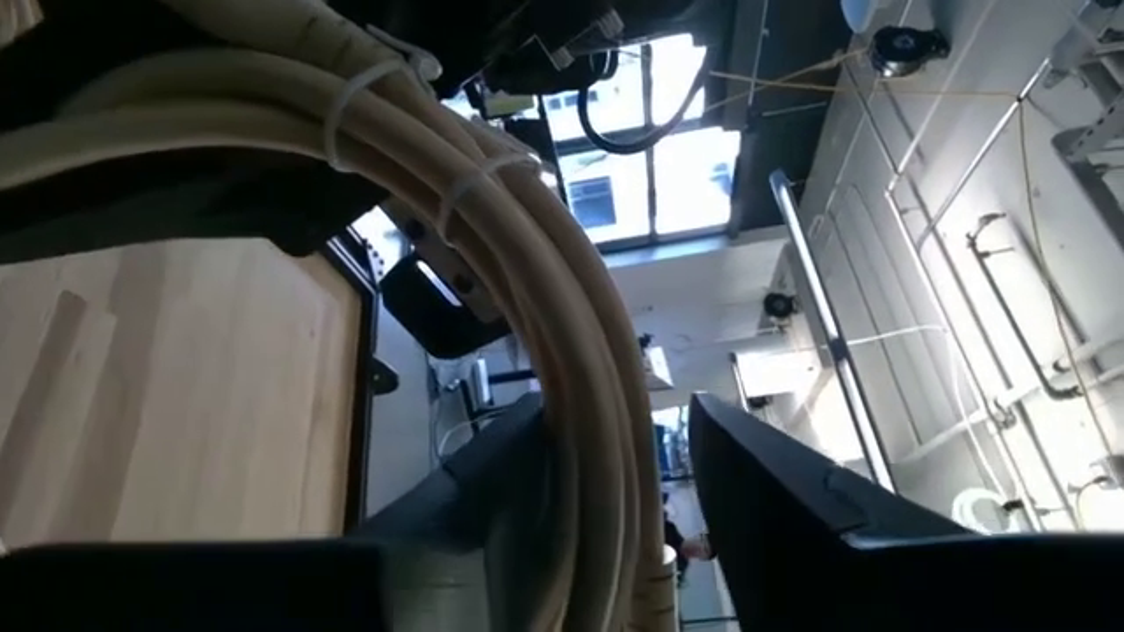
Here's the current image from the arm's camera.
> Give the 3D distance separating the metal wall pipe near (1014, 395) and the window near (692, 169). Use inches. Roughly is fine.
Approx. 114 inches.
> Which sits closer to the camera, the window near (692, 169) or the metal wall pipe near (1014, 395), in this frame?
The metal wall pipe.
